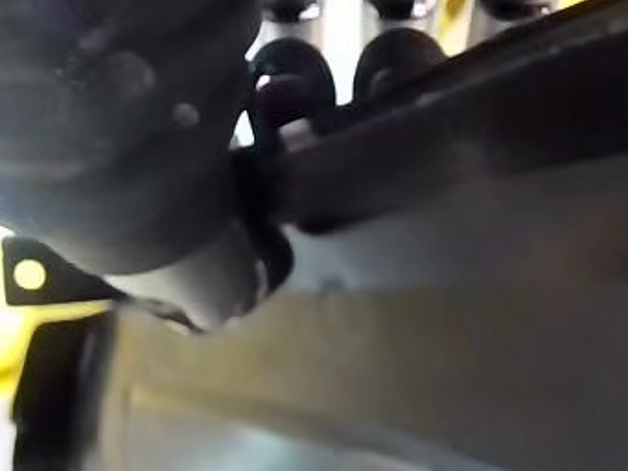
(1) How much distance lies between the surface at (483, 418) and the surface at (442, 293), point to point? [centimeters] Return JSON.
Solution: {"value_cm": 1.7}
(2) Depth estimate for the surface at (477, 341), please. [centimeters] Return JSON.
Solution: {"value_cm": 7.2}
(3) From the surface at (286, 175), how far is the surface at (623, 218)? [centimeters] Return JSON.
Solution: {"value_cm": 4.2}
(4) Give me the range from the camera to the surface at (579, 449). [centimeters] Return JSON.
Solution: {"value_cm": 6.5}
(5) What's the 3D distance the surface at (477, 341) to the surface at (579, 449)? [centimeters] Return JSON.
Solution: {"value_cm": 1.7}
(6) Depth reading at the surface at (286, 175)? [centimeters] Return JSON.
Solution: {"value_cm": 7.8}
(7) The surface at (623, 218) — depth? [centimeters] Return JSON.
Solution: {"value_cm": 5.9}
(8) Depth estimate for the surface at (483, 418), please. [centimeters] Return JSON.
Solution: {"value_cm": 7.2}
